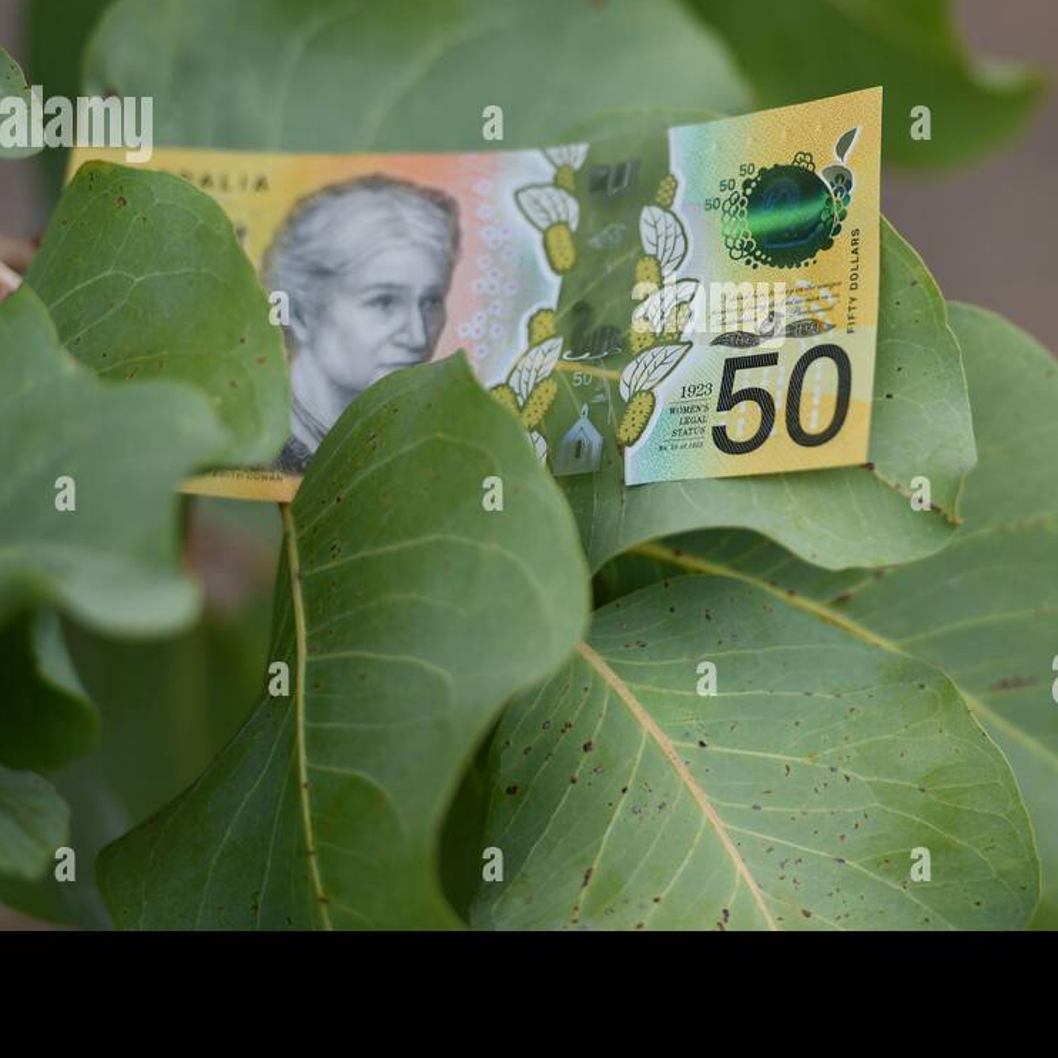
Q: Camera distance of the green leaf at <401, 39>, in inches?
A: 19.1 in
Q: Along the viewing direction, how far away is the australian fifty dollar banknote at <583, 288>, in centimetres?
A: 40.1 cm
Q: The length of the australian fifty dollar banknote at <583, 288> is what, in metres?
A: 0.141 m
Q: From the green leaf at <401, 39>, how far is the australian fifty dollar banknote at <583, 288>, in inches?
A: 4.3 in
